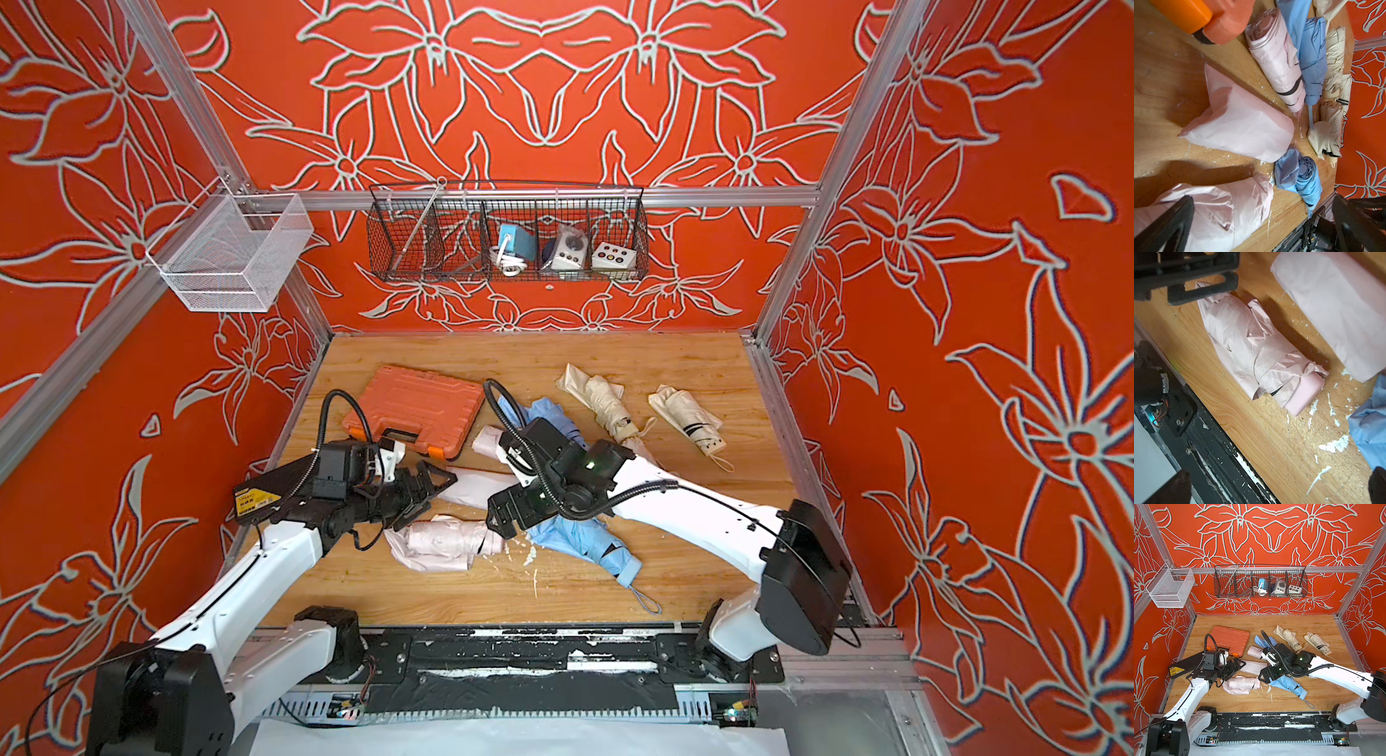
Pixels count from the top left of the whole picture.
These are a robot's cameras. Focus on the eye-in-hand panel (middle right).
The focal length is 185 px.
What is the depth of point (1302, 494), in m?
0.243
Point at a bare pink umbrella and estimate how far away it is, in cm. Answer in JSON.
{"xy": [1260, 349], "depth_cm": 21.5}
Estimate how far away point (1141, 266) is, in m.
0.107
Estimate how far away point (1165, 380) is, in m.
0.340
